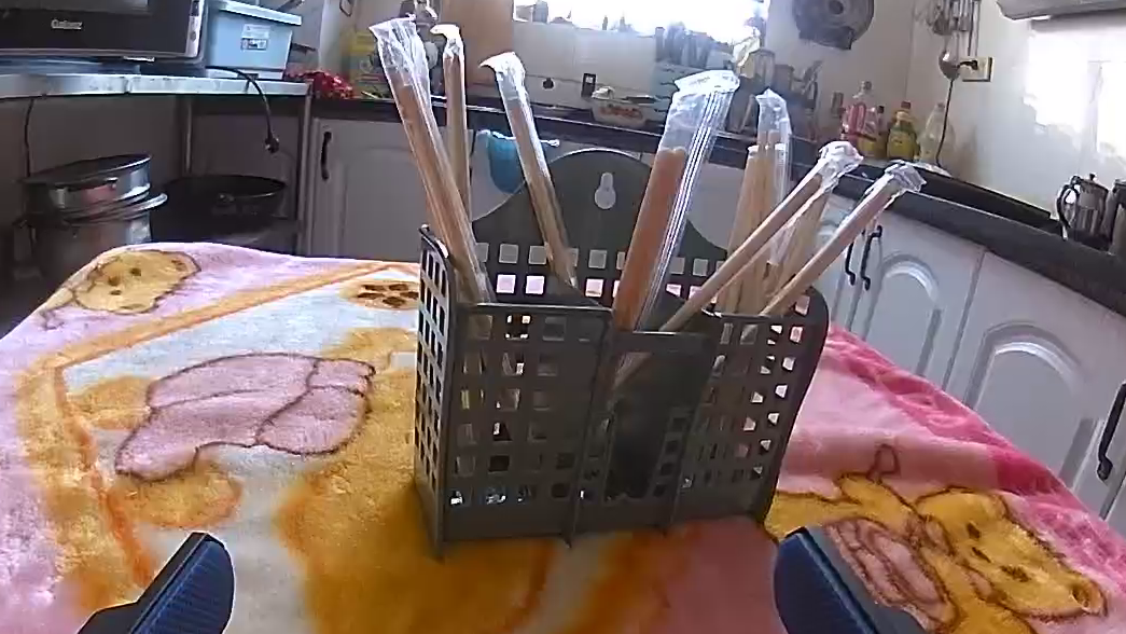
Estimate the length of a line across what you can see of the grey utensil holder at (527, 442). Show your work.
Physical size ≈ 17.6 cm
Opposite edges: (595, 149), (635, 528)
Apparent size = √((635 − 595)² + (528 − 149)²) = 381 px
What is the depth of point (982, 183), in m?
1.40
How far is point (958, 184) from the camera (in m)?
1.01
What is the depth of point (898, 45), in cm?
175.5
